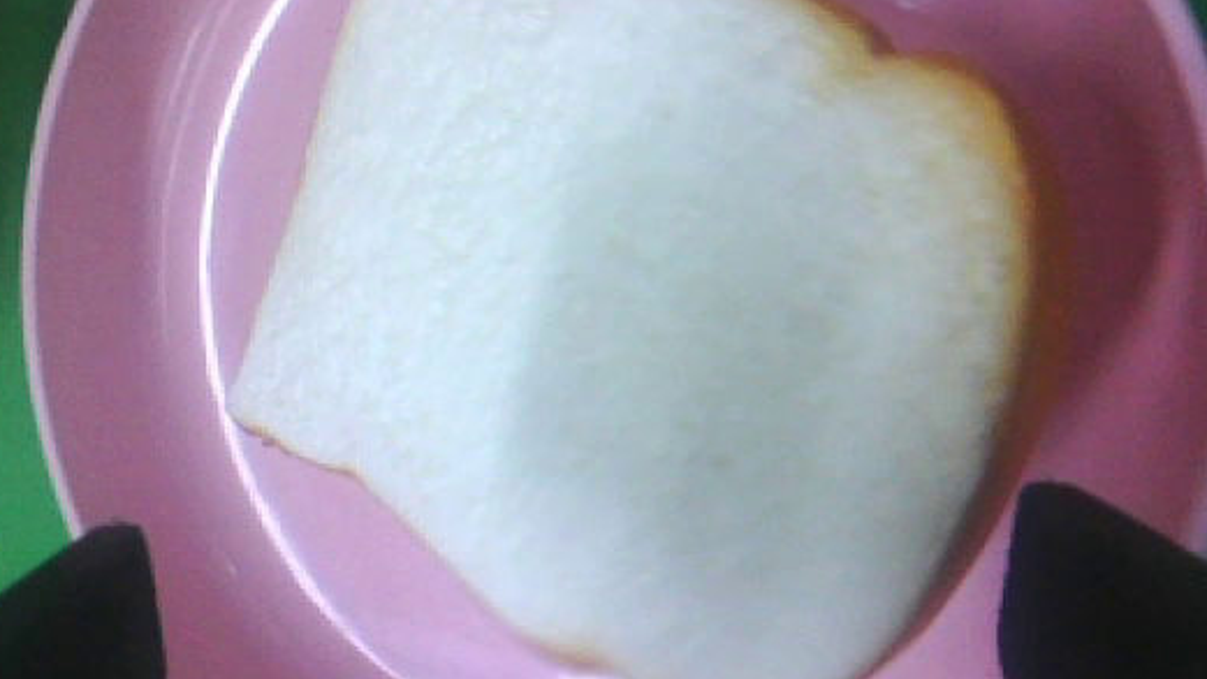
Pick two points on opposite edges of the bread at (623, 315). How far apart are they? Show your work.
Physical size ≈ 12.1 cm
Opposite edges: (295, 206), (994, 439)
Apparent size = √((994 - 295)² + (439 - 206)²) = 737 px
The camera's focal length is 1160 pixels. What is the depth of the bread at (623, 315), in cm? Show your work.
Distance from the camera = focal length · physical size / apparent size = 1160 · 12.1 / 737 = 19.0 cm
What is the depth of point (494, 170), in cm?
18.8
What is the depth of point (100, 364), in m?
0.23
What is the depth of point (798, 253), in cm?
16.8
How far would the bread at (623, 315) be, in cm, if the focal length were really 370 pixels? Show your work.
Distance from the camera = focal length · physical size / apparent size = 370 · 12.1 / 737 = 6.1 cm
